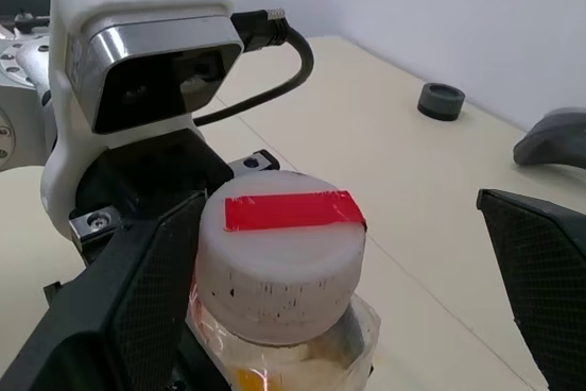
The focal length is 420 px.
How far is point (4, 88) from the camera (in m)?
0.169
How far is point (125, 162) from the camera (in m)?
0.140
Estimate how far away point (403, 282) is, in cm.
33.4
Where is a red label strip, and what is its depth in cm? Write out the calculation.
Location: (324, 207)
Endpoints: (226, 213), (358, 208)
Size in pixels = sqrt((358 - 226)^2 + (213 - 208)^2) = 132 px
True size ≈ 3.2 cm
Distance from the camera = focal length * true size / size in pixels = 420 * 3.2 / 132 = 10.2 cm
